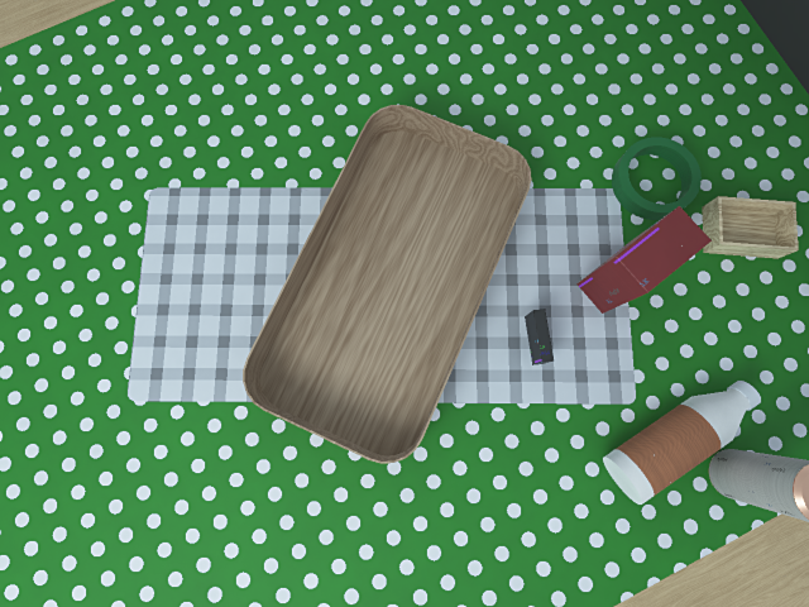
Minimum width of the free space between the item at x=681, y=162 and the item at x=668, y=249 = 4 centimetres
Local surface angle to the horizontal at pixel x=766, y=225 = 0°
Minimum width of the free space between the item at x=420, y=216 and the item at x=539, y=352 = 6 centimetres
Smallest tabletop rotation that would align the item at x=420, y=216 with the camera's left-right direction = 66°
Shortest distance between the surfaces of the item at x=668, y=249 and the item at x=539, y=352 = 6 centimetres
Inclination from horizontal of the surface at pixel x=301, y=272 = 89°
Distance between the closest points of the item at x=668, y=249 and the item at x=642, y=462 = 13 centimetres
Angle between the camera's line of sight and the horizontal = 79°
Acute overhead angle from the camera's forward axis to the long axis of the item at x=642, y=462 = 61°
